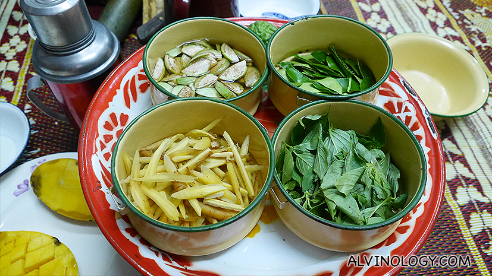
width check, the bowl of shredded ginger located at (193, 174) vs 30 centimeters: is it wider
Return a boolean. False
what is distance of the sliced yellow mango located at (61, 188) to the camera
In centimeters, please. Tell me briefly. 44.7 centimeters, roughly.
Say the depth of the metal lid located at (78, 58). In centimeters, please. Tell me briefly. Somewhere near 41.8 centimeters.
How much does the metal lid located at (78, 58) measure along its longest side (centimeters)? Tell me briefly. Roughly 8.5 centimeters.
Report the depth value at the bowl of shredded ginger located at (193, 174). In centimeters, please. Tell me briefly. 33.9 centimeters, roughly.
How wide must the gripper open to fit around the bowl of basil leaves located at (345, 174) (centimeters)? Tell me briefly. It measures about 12.3 centimeters.
